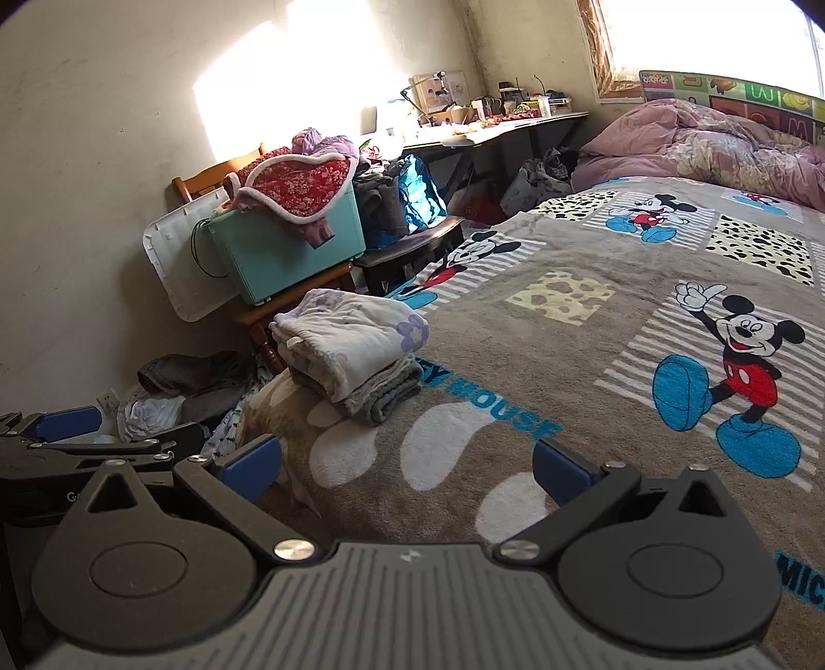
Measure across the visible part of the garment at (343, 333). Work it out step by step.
Physical span ~ 16.9 cm
Edges: (293, 367), (394, 300)
Span in the image = sqrt((394 - 293)**2 + (367 - 300)**2) = 121 px
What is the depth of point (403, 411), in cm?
45.8
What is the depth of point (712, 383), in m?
0.353
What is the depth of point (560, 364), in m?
0.455
